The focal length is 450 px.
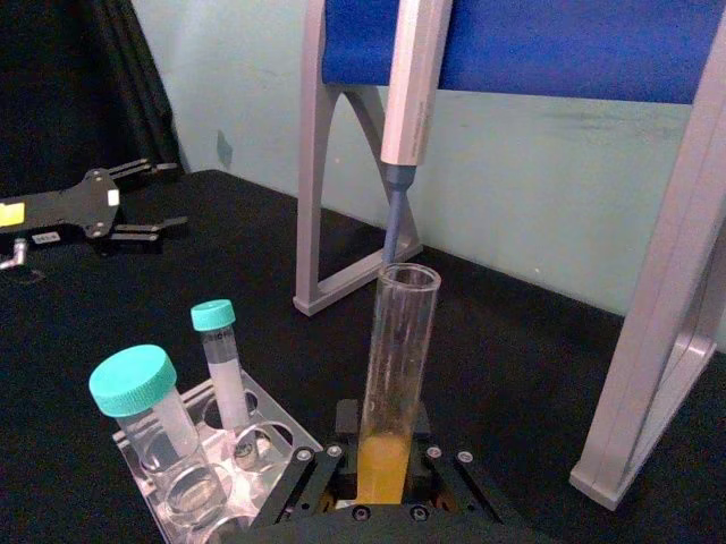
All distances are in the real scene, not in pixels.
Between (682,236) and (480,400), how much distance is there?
0.583 feet

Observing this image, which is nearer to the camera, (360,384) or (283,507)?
(283,507)

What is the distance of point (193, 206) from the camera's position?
0.722 meters

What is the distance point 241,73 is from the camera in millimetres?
681

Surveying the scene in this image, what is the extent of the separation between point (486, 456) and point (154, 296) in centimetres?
38.3

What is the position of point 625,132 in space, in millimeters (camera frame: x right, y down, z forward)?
(195, -103, 325)

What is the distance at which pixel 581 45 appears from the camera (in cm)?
20.9

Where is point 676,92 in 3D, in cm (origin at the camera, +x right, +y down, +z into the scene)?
(13.3, -7.6, 18.6)

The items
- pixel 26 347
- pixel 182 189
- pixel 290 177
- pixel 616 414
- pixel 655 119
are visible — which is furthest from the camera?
pixel 182 189

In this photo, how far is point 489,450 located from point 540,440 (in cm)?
3.4

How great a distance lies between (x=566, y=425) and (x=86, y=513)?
31.0 centimetres

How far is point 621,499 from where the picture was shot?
0.247 m

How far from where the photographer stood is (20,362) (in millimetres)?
411

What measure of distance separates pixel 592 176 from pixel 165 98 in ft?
2.819

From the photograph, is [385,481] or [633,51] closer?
[385,481]

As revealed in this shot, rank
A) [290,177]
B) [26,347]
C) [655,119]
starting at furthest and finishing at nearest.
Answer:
[290,177] > [26,347] > [655,119]

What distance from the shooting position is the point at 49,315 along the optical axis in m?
0.476

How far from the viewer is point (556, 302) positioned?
407 mm

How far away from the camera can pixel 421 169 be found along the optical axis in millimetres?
489

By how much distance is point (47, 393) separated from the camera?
1.218 ft

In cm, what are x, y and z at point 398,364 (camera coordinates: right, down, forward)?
(1.1, 2.6, 12.6)

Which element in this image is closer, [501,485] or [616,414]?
[616,414]

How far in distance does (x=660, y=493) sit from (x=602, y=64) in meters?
0.232
